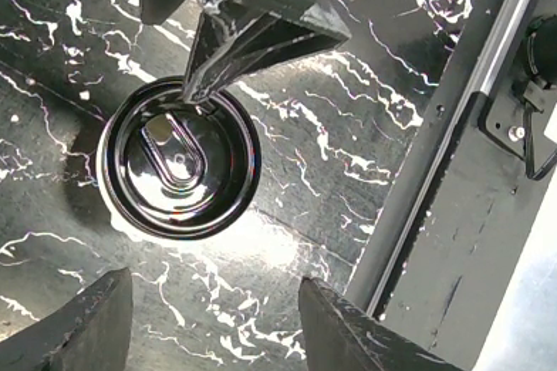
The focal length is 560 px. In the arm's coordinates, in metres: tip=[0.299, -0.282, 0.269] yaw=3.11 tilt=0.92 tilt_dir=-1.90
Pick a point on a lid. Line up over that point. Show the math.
Lid: pixel (178, 162)
Where the gripper would land: (91, 241)
Offset right in the picture ~ 0.035 m
Offset up in the picture ~ 0.048 m
Picture right, in the arm's axes = (cos(yaw), sin(yaw)) = (cos(3.11), sin(3.11)) = (-1.000, 0.032)
Picture up, in the arm's axes = (-sin(yaw), cos(yaw)) = (-0.032, -1.000)
Move = offset right * picture right + offset up * picture up = 0.035 * (-1.000, 0.032) + 0.048 * (-0.032, -1.000) = (-0.037, -0.047) m
New position = tip + move = (0.299, -0.282) + (-0.037, -0.047) = (0.262, -0.329) m
Length of the move = sqrt((-0.037)**2 + (-0.047)**2) = 0.060 m
Lined up before moving (within 0.02 m)? 0.060 >= 0.02, so no
